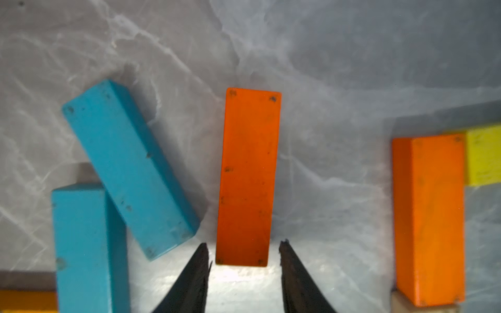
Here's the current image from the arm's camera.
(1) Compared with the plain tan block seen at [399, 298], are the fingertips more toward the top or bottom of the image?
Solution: top
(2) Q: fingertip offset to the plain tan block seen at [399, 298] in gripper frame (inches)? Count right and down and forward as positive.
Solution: [3.7, 1.4, -0.1]
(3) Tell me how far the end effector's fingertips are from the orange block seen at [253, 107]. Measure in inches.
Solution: 2.8
